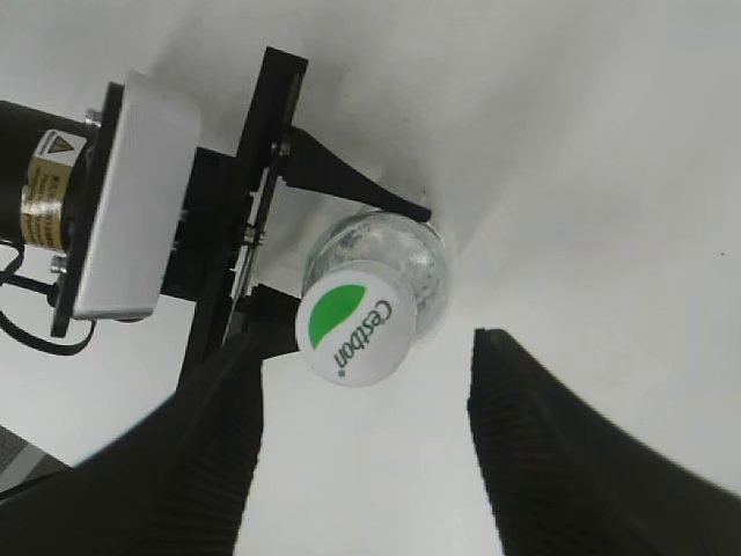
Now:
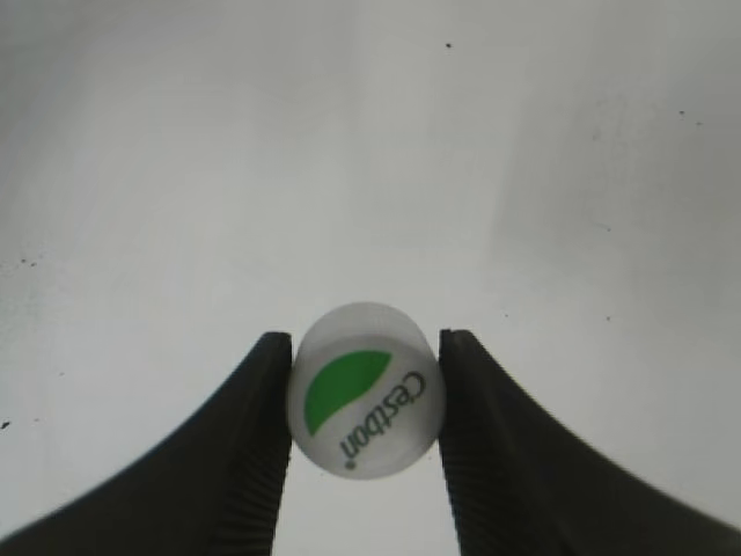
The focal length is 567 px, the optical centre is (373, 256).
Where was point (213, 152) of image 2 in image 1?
[568, 251]
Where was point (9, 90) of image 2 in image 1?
[472, 172]
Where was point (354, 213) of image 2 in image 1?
[629, 315]
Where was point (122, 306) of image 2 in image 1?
[471, 309]
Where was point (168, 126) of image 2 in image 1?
[550, 228]
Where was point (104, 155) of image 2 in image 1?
[507, 228]
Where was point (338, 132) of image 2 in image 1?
[641, 271]
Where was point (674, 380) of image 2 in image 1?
out of view
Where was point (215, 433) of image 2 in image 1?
on the gripper
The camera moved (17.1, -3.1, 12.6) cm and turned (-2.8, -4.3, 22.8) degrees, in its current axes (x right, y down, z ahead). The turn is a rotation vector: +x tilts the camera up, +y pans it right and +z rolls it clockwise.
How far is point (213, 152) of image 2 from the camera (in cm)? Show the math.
In image 1: (568, 251)
Lens distortion: small
With the camera's turn undone = (568, 251) rotated by (2.8, 4.3, -22.8) degrees = (593, 137)
Parallax in x = 593 - 213 = 380 px
Pixels from centre = 593 - 373 = 220 px
Depth = (focal length × move right - pixels from centre × move ahead) / parallax = (567 × 17.1 - 220 × 12.6) / 380 = (9695.7 - 2772) / 380 = 6923.7 / 380 = 18.2 cm
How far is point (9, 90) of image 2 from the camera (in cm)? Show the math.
In image 1: (472, 172)
Lens distortion: small
With the camera's turn undone = (472, 172) rotated by (2.8, 4.3, -22.8) degrees = (470, 102)
Parallax in x = 470 - 9 = 461 px
Pixels from centre = 470 - 373 = 97 px
Depth = (focal length × move right - pixels from centre × move ahead) / parallax = (567 × 17.1 - 97 × 12.6) / 461 = (9695.7 - 1222.2) / 461 = 8473.5 / 461 = 18.4 cm
